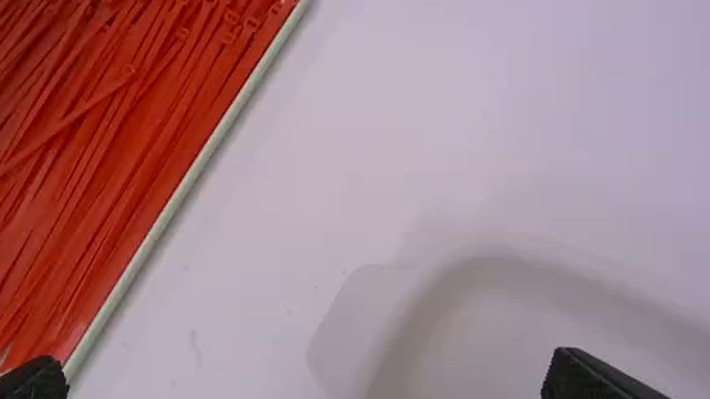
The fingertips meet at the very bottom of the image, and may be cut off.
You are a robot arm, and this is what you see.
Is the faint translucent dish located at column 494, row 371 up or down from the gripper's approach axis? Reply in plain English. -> In the gripper's own frame, pointing straight at the faint translucent dish located at column 494, row 371 requires the gripper to move down.
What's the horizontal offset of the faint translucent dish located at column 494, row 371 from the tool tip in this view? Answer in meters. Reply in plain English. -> The arm's lateral step to align the jaws with the faint translucent dish located at column 494, row 371 is 0.088 meters to the right.
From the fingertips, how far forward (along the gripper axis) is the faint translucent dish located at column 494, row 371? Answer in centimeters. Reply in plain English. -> The along-axis distance from the fingertips to the faint translucent dish located at column 494, row 371 works out to 10.5 centimeters.
